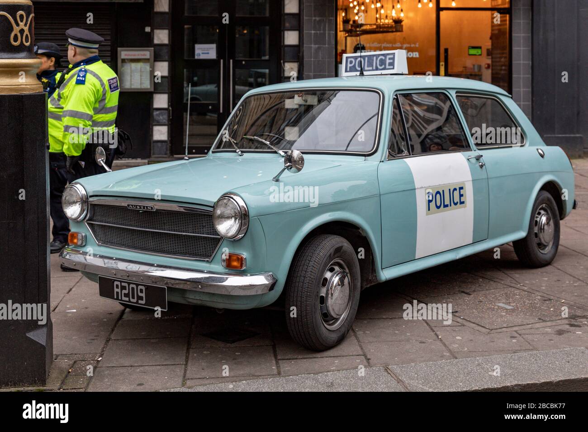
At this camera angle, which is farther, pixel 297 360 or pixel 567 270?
pixel 567 270

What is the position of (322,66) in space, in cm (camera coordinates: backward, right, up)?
(-1361, 50, 261)

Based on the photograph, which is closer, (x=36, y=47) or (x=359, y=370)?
(x=359, y=370)

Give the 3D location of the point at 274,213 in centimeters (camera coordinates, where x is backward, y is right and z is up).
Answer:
(-440, -11, 2)

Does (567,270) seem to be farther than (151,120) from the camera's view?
No

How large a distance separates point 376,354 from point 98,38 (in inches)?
168

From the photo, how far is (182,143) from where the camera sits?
13773mm

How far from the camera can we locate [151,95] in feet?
44.3

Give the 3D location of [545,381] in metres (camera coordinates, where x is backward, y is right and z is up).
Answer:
(-4.15, 1.34, -0.88)

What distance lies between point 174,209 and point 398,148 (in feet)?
5.85

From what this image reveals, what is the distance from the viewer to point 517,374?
166 inches

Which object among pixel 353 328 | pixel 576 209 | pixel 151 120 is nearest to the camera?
pixel 353 328

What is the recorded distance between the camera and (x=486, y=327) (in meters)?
5.28

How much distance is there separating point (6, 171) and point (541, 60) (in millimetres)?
12303

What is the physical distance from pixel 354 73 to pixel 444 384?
3.42 meters

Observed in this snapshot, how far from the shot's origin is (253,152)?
5676 mm

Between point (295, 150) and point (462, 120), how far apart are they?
1.97 meters

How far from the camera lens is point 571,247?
25.9 feet

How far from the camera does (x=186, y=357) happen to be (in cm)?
475

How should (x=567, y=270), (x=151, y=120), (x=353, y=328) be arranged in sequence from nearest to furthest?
1. (x=353, y=328)
2. (x=567, y=270)
3. (x=151, y=120)

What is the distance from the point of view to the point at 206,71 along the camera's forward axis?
44.9 feet

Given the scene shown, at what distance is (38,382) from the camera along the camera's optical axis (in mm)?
4191

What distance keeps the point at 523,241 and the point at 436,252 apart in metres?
1.47
